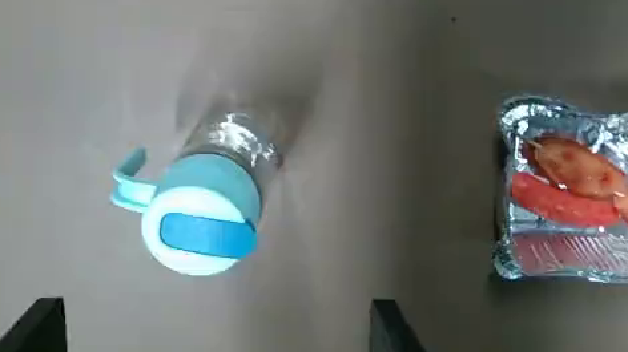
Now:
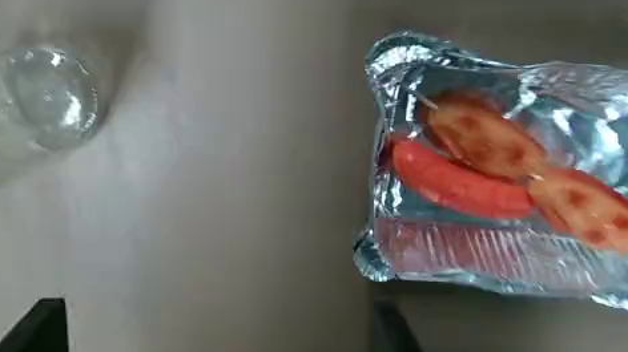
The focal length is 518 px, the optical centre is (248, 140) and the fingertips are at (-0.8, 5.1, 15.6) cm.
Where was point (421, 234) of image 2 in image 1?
[534, 242]
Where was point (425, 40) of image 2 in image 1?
[542, 100]
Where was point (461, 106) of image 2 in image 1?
[561, 145]
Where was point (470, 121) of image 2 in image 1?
[568, 155]
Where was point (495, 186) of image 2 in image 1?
[589, 203]
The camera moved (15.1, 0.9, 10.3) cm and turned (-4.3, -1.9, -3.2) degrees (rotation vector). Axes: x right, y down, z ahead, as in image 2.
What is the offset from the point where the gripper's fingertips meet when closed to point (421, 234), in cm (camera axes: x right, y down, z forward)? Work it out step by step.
In image 1: (534, 242)
Lens distortion: small
Corrected for the turn = (534, 242) rotated by (4.3, 1.9, 3.2) degrees = (548, 220)
Parallax in x = 548 − 421 = 127 px
Pixels from centre = 548 − 248 = 300 px
Depth = (focal length × move right − pixels from centre × move ahead) ÷ parallax = (518 × 15.1 − 300 × 10.3) ÷ 127 = (7821.8 − 3090) ÷ 127 = 4731.8 ÷ 127 = 37.3 cm
Right of the camera = (x − centre x) × depth ÷ focal length = (421 − 248) × 37.3 ÷ 518 = 12.5 cm
Down from the camera = (y − centre y) × depth ÷ focal length = (234 − 140) × 37.3 ÷ 518 = 6.8 cm
Offset = (right, down, depth) − fingertips = (12.5, 6.8, 37.3) − (-0.8, 5.1, 15.6) = (13.3, 1.7, 21.7) cm
Between the fingers? no
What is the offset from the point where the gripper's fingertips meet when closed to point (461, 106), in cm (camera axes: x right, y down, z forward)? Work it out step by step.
In image 1: (561, 145)
Lens distortion: small
Corrected for the turn = (561, 145) rotated by (4.3, 1.9, 3.2) degrees = (586, 124)
Parallax in x = 586 − 461 = 125 px
Pixels from centre = 586 − 248 = 338 px
Depth = (focal length × move right − pixels from centre × move ahead) ÷ parallax = (518 × 15.1 − 338 × 10.3) ÷ 125 = (7821.8 − 3481.4) ÷ 125 = 4340.4 ÷ 125 = 34.7 cm
Right of the camera = (x − centre x) × depth ÷ focal length = (461 − 248) × 34.7 ÷ 518 = 14.3 cm
Down from the camera = (y − centre y) × depth ÷ focal length = (106 − 140) × 34.7 ÷ 518 = -2.3 cm
Offset = (right, down, depth) − fingertips = (14.3, -2.3, 34.7) − (-0.8, 5.1, 15.6) = (15.1, -7.4, 19.1) cm
Between the fingers? no
